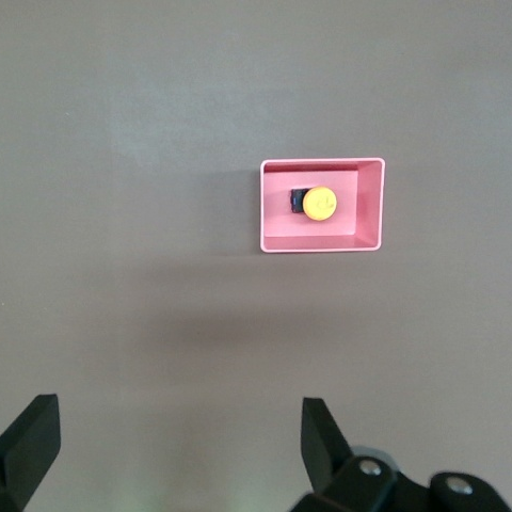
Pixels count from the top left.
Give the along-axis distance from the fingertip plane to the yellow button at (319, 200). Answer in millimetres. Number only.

319

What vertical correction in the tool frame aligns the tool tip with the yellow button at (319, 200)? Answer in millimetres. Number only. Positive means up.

+89

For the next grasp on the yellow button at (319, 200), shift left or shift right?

right

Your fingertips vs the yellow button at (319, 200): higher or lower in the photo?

lower

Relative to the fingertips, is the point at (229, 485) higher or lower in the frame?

lower

